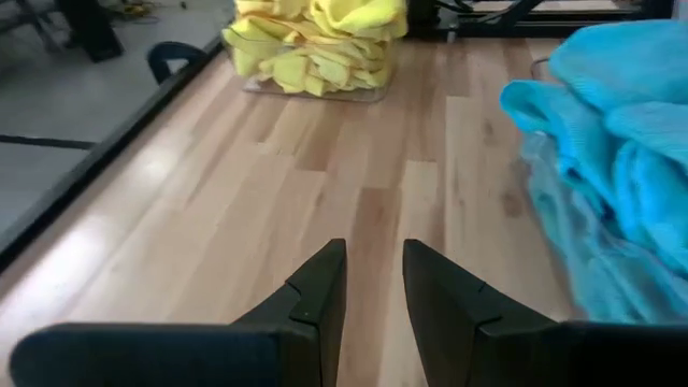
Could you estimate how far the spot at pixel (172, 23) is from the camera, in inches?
Approx. 129.5 inches
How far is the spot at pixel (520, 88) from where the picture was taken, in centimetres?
Approx. 27.2 centimetres
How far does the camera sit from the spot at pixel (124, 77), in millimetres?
Approx. 2564 millimetres
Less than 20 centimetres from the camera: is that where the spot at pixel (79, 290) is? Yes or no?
No
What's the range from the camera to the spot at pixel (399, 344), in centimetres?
Approx. 25.7 centimetres
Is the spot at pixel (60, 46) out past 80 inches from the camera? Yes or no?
Yes
